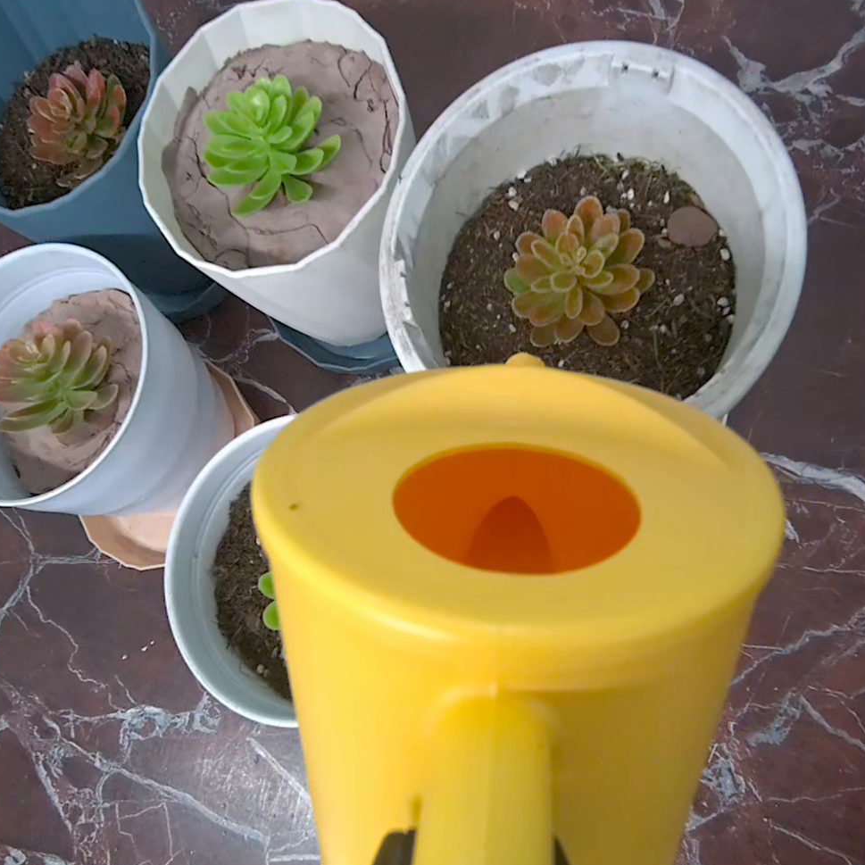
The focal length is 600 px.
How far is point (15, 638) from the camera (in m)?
0.421
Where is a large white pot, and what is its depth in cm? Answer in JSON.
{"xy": [319, 295], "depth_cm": 30.6}
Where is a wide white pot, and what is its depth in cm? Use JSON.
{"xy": [610, 98], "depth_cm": 26.1}
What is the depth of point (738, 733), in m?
0.342
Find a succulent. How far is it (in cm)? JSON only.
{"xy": [259, 136], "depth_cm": 28.6}
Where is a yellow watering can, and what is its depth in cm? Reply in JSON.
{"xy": [503, 690], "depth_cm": 7.6}
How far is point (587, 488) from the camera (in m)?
0.111
